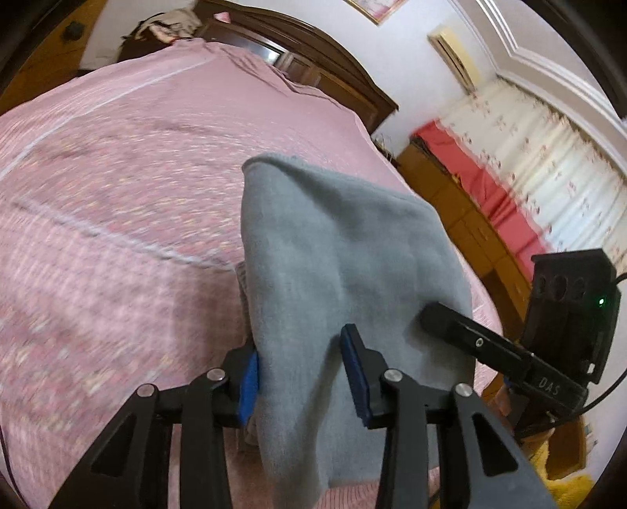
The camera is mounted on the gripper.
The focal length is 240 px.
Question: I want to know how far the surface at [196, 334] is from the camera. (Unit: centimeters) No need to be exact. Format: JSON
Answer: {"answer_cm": 15}

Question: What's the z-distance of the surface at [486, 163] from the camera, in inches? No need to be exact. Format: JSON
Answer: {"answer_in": 68}

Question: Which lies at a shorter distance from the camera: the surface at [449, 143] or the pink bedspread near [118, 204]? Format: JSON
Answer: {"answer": "pink bedspread near [118, 204]"}

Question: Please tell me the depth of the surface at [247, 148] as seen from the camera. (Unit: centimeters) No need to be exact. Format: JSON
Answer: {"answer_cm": 34}

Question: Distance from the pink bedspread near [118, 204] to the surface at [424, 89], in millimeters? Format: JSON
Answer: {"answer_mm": 2816}

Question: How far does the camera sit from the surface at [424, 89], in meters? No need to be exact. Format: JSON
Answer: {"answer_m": 1.76}

